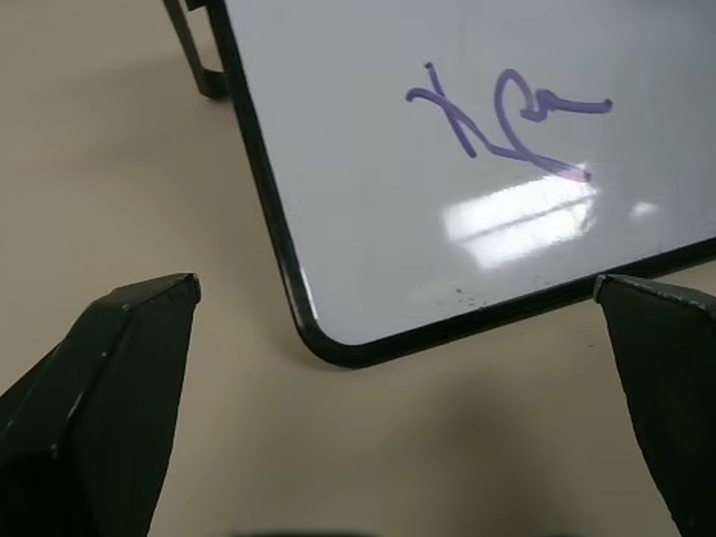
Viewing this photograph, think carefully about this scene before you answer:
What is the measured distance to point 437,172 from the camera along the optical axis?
0.542 feet

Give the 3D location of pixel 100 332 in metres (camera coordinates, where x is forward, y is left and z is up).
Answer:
(0.071, 0.030, -0.008)

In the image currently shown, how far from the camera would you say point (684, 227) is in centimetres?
16.4

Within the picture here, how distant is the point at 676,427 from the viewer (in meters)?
0.08

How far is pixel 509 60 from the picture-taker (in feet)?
0.57

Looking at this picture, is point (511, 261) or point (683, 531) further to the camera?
point (511, 261)

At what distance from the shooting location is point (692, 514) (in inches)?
3.01

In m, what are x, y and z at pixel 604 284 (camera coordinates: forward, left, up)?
(0.104, -0.042, -0.003)

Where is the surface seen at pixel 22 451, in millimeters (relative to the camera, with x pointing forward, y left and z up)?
(59, 33, -18)

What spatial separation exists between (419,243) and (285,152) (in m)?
0.04

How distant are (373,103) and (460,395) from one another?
0.08 m

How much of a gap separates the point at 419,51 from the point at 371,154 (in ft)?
0.11

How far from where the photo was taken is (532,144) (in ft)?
0.55

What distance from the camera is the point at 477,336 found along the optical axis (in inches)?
6.75

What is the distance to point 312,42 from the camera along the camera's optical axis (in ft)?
0.56

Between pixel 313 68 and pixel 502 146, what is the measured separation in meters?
0.06

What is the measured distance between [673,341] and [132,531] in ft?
0.24

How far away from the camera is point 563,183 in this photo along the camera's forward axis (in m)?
0.17

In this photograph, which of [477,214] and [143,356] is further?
[477,214]

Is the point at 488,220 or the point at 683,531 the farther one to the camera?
the point at 488,220
